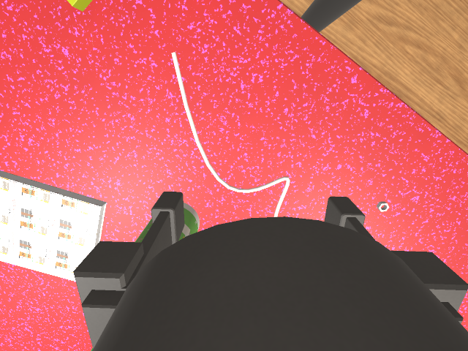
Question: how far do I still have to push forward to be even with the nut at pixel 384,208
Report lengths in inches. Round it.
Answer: 8

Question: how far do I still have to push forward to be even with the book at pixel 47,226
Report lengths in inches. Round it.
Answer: 8

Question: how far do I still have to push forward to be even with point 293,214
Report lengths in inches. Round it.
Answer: 8

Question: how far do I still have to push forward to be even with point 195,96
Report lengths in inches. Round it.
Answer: 8

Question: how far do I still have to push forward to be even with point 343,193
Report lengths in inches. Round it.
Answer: 8

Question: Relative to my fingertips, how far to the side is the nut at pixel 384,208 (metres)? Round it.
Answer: right: 0.20

